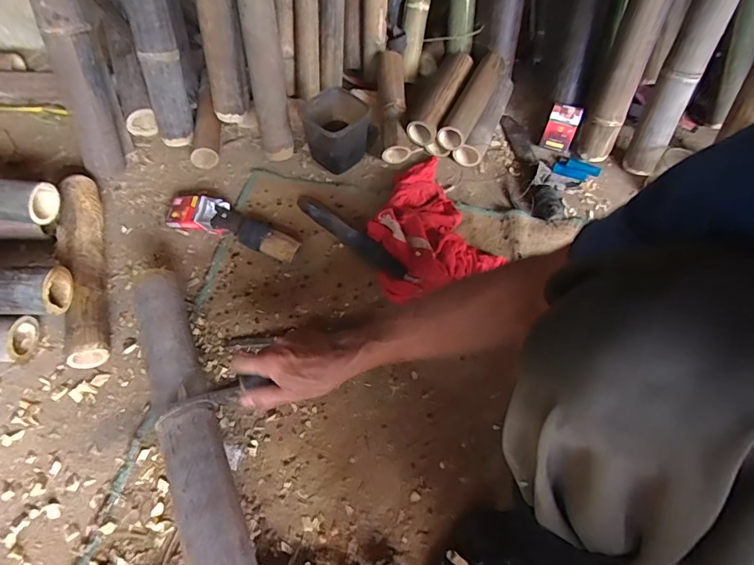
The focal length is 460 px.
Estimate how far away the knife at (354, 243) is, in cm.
81.7
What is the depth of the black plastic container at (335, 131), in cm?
91.7
